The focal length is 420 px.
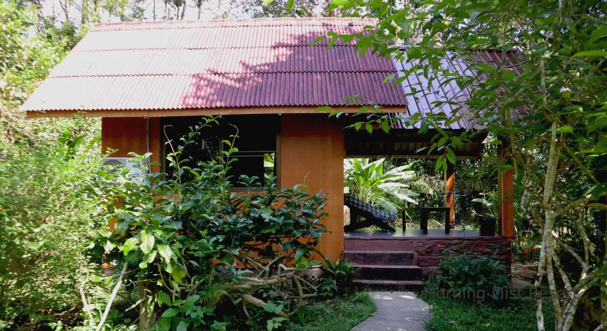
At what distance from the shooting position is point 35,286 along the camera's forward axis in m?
4.12

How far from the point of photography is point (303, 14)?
18.5 meters

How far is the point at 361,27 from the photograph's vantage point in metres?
8.73

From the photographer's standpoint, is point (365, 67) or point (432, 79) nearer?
point (432, 79)

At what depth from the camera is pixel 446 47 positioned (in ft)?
10.7

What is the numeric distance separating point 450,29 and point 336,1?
1.25 meters

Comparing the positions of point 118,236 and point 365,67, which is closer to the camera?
point 118,236

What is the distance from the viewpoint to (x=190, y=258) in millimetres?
4594

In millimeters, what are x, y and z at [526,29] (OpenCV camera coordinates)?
(1739, -1062, 3238)

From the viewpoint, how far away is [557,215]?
10.3 ft

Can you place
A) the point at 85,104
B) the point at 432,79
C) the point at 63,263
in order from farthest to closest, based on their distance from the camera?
the point at 85,104 → the point at 63,263 → the point at 432,79

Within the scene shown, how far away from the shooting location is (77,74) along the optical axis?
7169 mm

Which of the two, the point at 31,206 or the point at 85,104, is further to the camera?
the point at 85,104

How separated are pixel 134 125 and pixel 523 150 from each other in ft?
19.1

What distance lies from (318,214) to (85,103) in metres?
3.95

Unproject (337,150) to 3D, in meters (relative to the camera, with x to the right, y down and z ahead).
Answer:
(0.57, -0.26, 6.89)

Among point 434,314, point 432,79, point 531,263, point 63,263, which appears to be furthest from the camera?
point 531,263

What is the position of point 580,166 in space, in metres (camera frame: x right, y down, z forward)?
(2.05, 0.00, 3.07)

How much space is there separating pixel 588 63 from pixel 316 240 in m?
3.42

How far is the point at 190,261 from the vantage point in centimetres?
427

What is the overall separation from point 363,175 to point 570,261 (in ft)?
22.5

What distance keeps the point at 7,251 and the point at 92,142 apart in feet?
4.47

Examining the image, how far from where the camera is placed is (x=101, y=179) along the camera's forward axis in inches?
169
